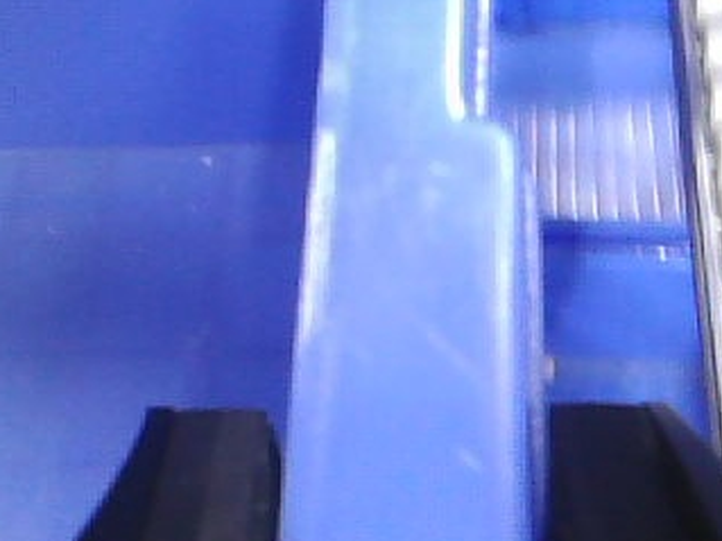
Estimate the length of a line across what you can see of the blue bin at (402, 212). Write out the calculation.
True size ≈ 2.2 cm
Endpoints: (309, 211), (535, 214)
Size in pixels = √((535 - 309)² + (214 - 211)²) = 226 px
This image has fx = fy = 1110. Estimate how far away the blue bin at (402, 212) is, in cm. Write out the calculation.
Depth = focal length · true size / size in pixels = 1110 · 2.2 / 226 = 10.8 cm
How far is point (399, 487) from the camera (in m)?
0.093
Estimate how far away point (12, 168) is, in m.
0.323
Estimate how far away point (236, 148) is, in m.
0.324
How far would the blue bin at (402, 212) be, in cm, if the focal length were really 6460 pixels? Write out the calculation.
Depth = focal length · true size / size in pixels = 6460 · 2.2 / 226 = 62.9 cm
